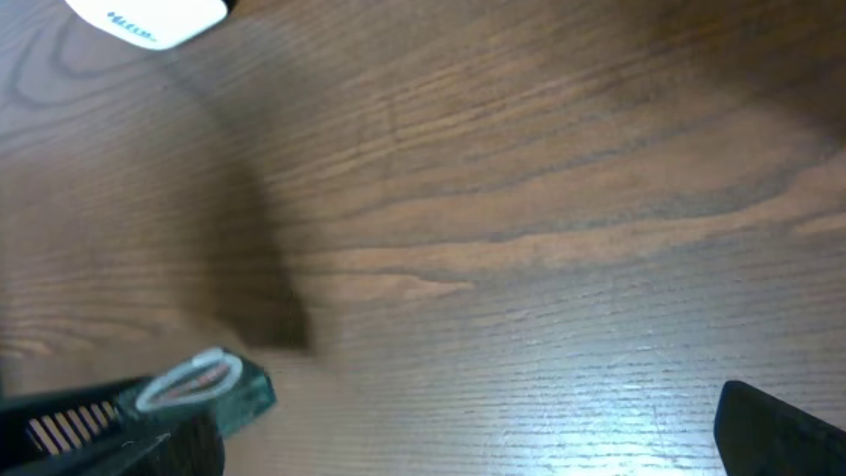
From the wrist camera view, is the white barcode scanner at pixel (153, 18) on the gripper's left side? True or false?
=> true
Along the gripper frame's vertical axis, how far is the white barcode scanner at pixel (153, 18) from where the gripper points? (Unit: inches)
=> Move the gripper 3.3 inches up.
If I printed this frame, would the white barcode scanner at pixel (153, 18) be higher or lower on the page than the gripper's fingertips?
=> In the frame, the white barcode scanner at pixel (153, 18) appears higher than the gripper's fingertips.
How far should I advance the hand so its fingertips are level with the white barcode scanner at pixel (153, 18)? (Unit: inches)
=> 10.8 inches from the fingertips.
